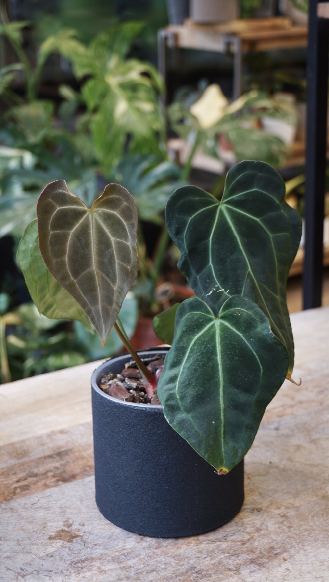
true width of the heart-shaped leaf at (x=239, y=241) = 10 cm.
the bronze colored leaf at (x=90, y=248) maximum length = 13 cm.
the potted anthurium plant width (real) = 20 cm.
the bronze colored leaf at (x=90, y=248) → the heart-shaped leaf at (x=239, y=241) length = 12 cm.
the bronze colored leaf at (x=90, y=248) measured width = 7 cm.
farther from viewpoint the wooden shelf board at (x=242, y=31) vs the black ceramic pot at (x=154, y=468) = The wooden shelf board.
